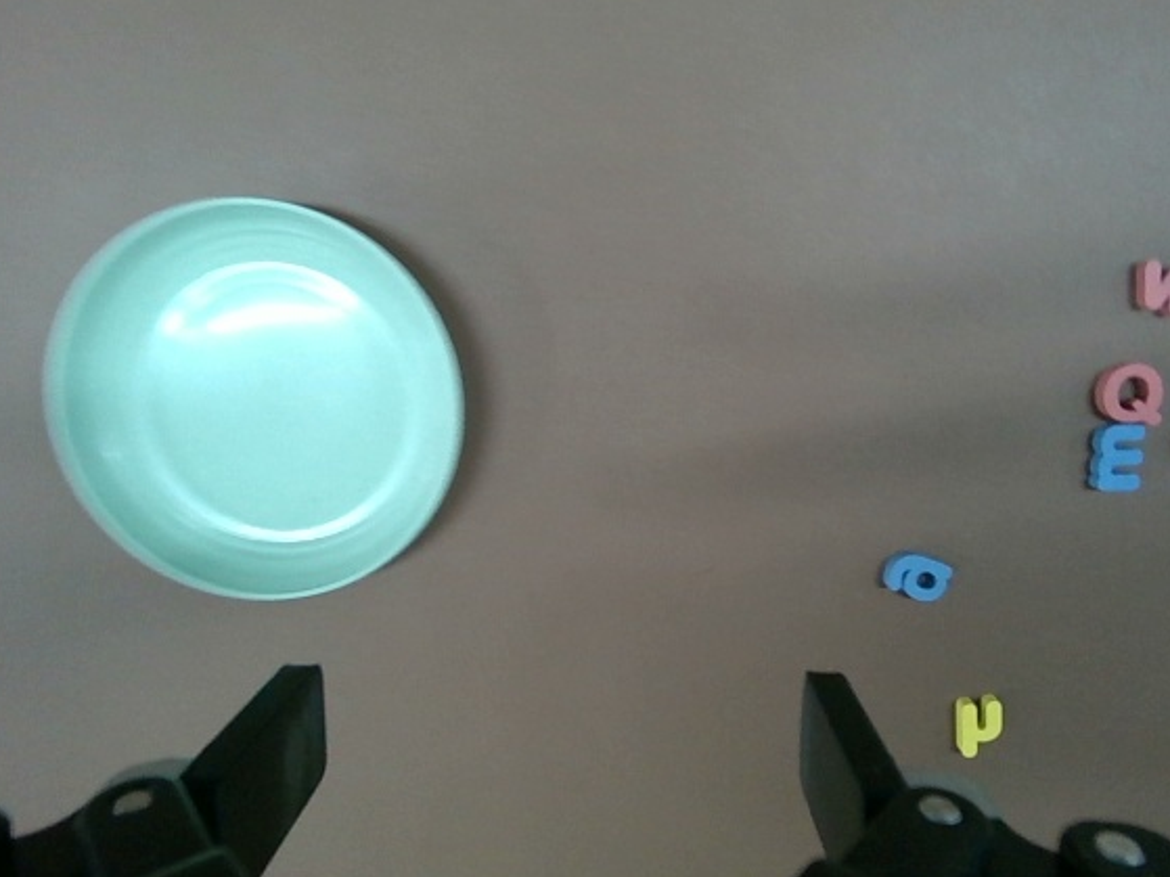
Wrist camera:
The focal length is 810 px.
How far back from the lens is the green plate?
(1) 415 millimeters
(2) 674 millimeters
(3) 255 millimeters
(4) 157 millimeters
1
the green plate, width
(1) 201 millimeters
(2) 114 millimeters
1
